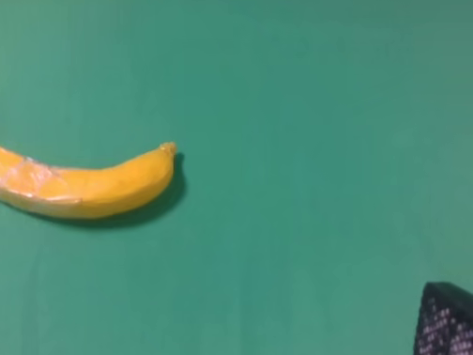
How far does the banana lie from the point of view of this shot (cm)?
about 39.6cm
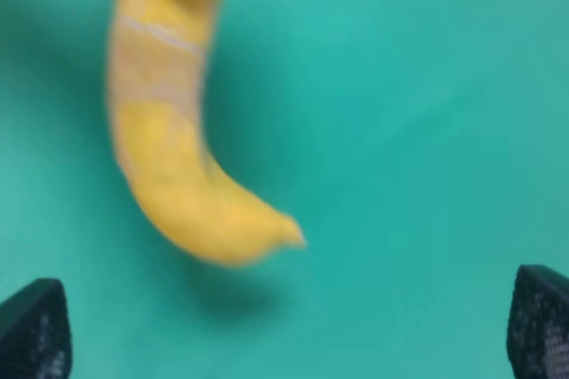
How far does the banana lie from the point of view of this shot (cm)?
about 18.3cm
